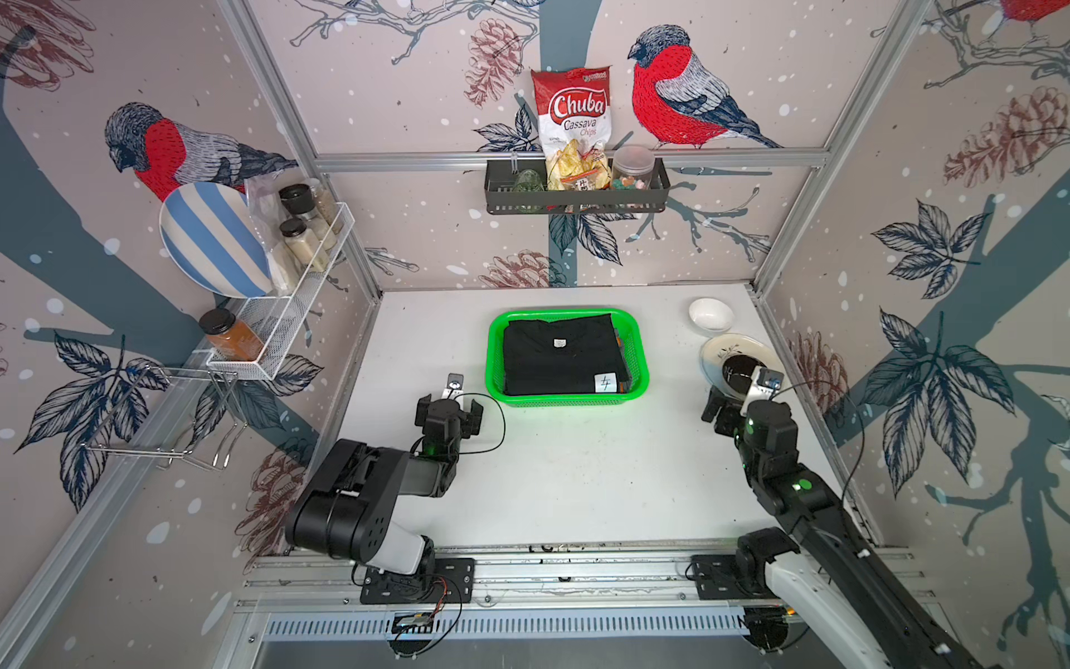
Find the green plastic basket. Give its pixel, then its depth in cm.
(632, 326), 103.0 cm
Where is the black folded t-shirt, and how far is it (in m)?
(570, 355), 1.013 m
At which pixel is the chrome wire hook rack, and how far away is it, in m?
(209, 428), 0.692 m
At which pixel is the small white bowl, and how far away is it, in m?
(708, 314), 1.127 m
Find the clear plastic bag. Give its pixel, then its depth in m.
(267, 212), 0.717 m
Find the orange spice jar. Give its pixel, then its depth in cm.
(230, 339), 62.0 cm
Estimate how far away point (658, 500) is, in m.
0.844
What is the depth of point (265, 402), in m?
0.818
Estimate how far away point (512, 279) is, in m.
1.261
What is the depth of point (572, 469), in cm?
89.2
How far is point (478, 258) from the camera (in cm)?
120.4
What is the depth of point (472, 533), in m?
0.808
